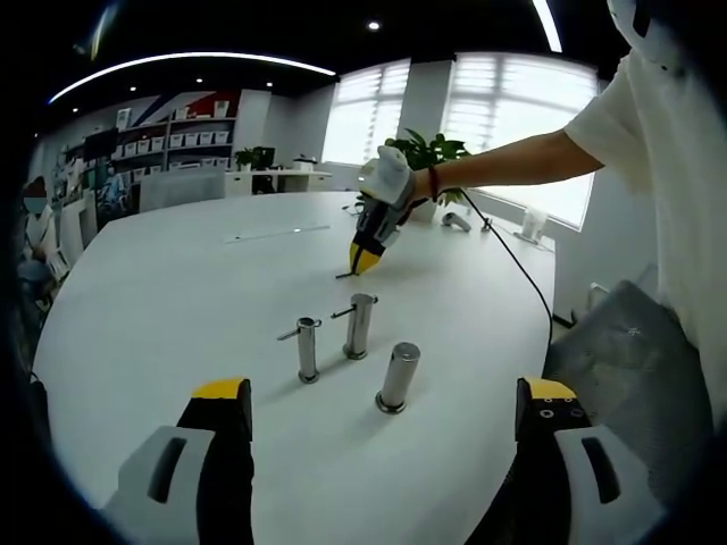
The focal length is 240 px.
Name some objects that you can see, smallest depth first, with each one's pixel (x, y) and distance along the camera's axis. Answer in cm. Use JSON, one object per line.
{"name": "silver metal cylinder pin", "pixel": [404, 357], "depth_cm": 15.6}
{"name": "silver metal cylinder pin", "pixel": [308, 372], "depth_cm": 18.8}
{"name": "green potted plant", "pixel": [419, 154], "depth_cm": 81.9}
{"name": "green potted plant", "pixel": [244, 158], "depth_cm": 256.2}
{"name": "white storage box", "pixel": [220, 107], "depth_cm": 303.1}
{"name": "white storage box", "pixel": [205, 139], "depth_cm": 314.9}

